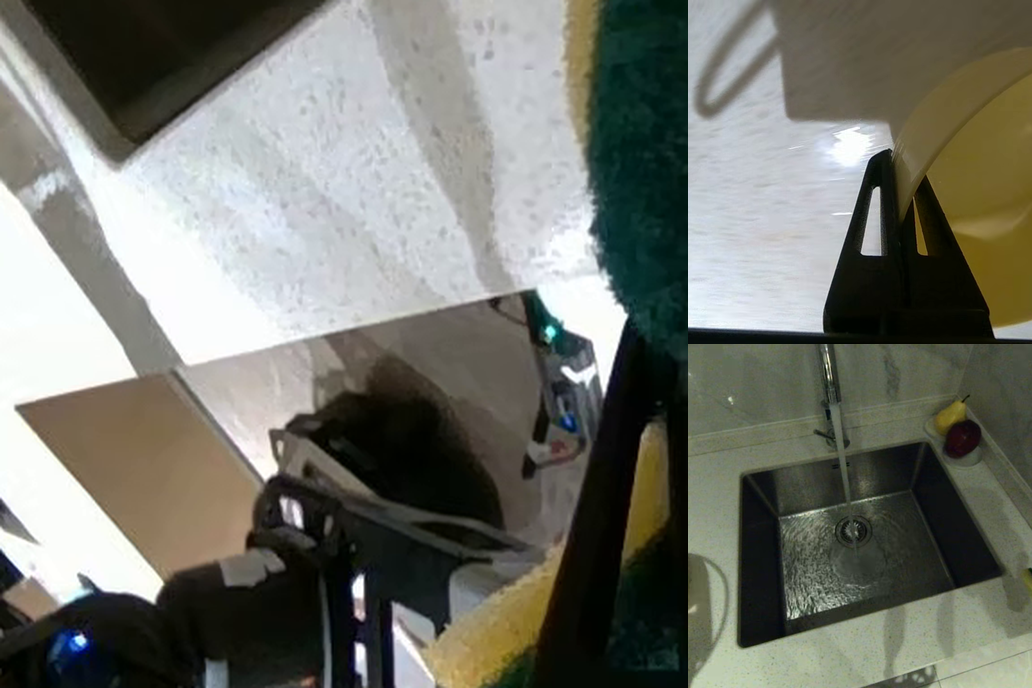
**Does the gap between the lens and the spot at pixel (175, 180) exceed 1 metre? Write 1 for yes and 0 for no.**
0

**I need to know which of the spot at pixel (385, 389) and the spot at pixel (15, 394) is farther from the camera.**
the spot at pixel (385, 389)

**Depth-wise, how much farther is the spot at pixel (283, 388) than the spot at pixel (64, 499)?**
around 1.894 metres

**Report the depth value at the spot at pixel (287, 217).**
around 0.445 metres

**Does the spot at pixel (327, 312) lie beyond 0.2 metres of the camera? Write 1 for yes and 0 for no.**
1

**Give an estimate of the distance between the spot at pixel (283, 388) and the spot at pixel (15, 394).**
around 2.256 metres

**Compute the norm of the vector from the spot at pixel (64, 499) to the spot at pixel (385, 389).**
around 1.438 metres

